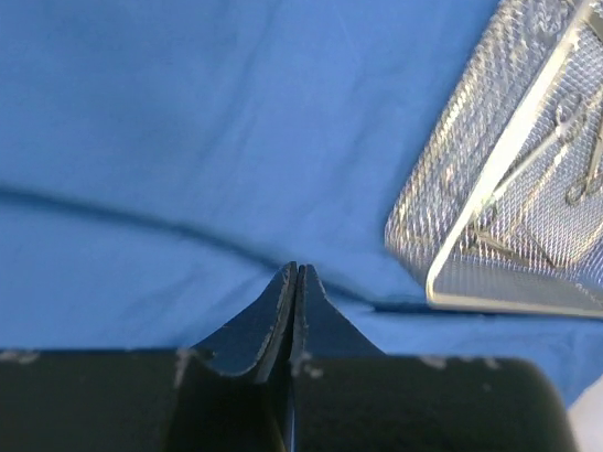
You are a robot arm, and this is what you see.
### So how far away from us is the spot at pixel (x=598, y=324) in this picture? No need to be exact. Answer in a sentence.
The distance from the camera to the spot at pixel (x=598, y=324) is 64 centimetres.

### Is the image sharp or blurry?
The image is rather soft and blurry.

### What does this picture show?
A dark gripper points at a blue cloth, with a metal mesh tray holding scissor-like metal instruments at the upper right.

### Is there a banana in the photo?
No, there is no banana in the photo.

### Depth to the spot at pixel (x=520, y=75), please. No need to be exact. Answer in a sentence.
The spot at pixel (x=520, y=75) has a depth from the camera of 25 centimetres.

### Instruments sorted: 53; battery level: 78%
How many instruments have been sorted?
53 instruments

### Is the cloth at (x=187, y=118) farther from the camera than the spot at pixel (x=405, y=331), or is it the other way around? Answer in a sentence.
Between the spot at pixel (x=405, y=331) and the cloth at (x=187, y=118), the one that lies farther from the camera is the spot at pixel (x=405, y=331).

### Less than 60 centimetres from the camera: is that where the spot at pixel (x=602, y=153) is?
yes

